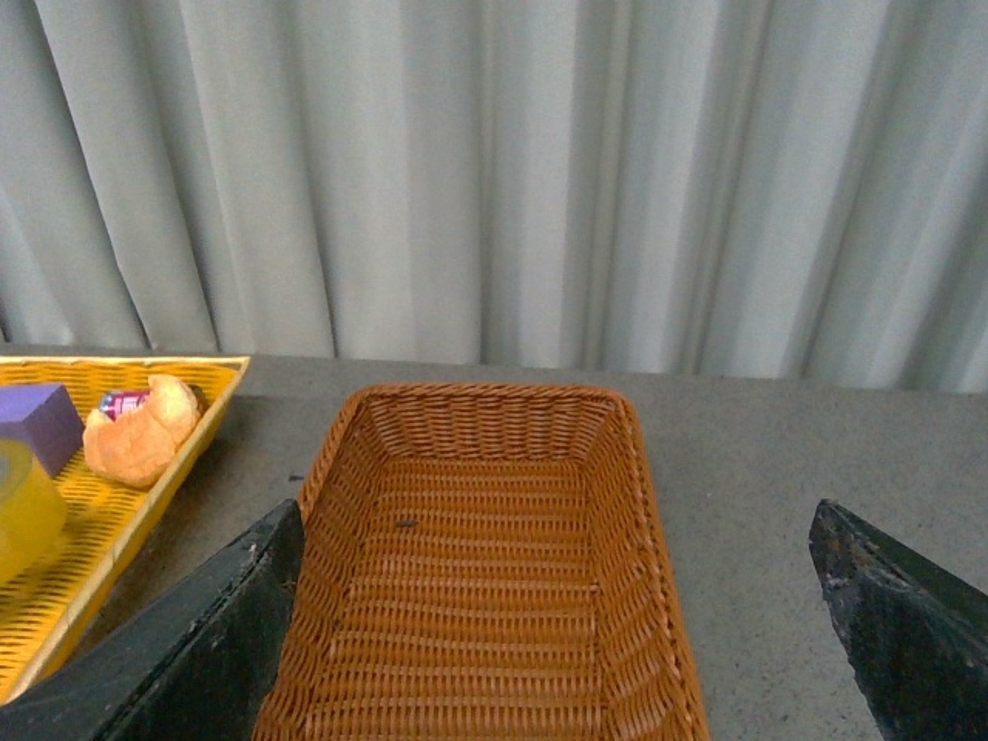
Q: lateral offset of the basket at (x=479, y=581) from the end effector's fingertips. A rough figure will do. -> 2 centimetres to the left, more or less.
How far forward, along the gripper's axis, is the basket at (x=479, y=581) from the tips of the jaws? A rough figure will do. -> About 22 centimetres along the axis.
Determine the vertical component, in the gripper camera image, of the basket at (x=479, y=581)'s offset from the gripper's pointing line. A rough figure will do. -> Offset is 27 centimetres down.
